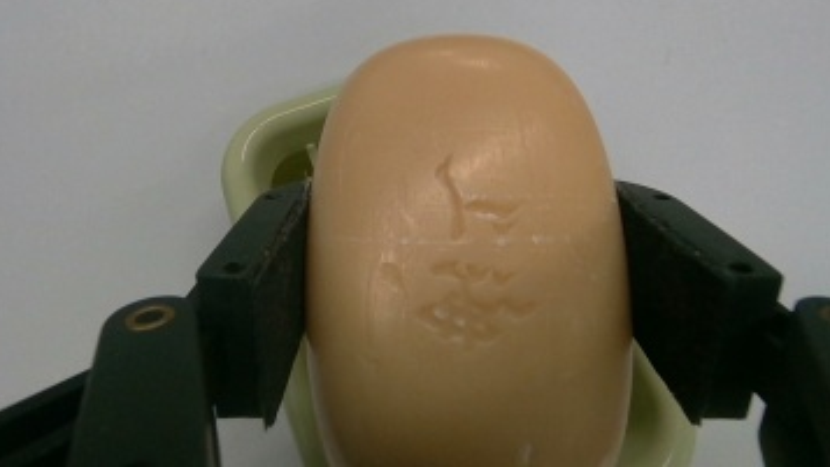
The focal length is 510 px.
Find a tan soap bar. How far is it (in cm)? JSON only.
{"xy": [470, 335], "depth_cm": 7.0}
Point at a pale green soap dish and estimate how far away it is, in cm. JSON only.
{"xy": [268, 161], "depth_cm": 13.8}
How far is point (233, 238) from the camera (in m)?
0.076
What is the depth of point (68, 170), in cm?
16.4
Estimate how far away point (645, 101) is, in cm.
17.7
